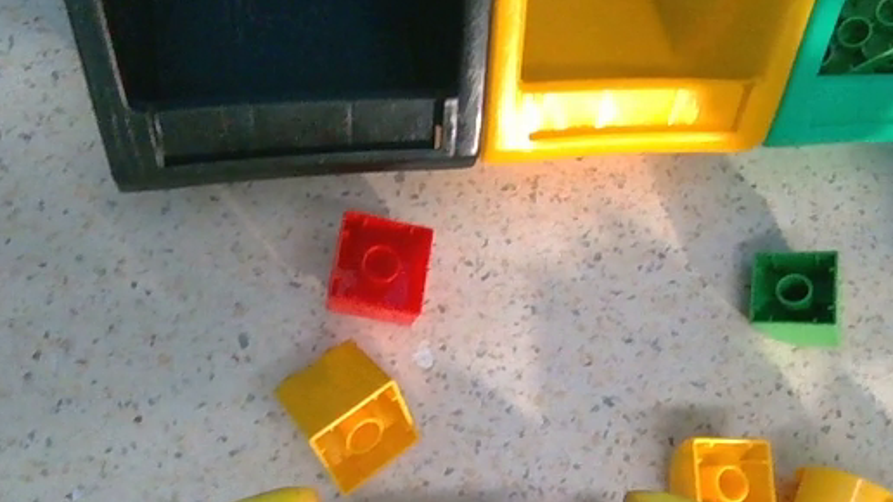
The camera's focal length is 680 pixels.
If someone slid the green brick at pixel x=793, y=305 over to the yellow brick at pixel x=346, y=405, would it travel up or down in the frame?
(A) up (B) down
(B)

Compared to the yellow brick at pixel x=346, y=405, is the green brick at pixel x=793, y=305 more to the left or to the right in this photo?
(A) right (B) left
(A)

Is the yellow brick at pixel x=346, y=405 wider than 1.3 cm in width?
(A) Yes (B) No
(A)

